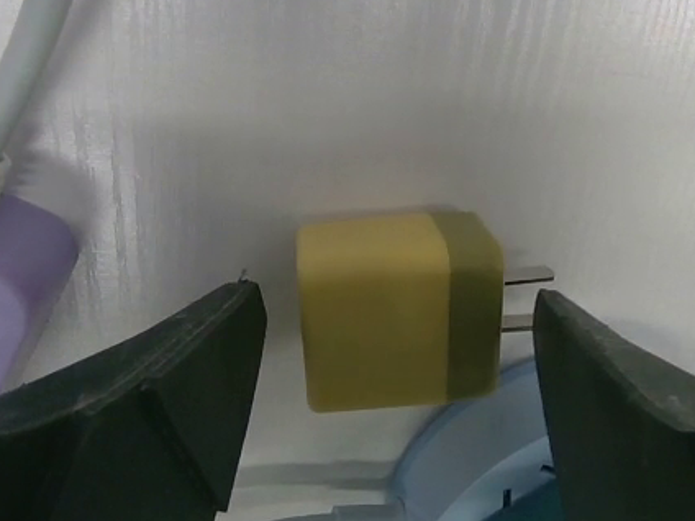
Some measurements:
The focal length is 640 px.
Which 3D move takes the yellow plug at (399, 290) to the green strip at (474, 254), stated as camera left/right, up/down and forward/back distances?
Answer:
Right 1.6 centimeters; up 0.7 centimeters; forward 0.2 centimeters
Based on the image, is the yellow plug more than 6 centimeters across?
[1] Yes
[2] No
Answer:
[2]
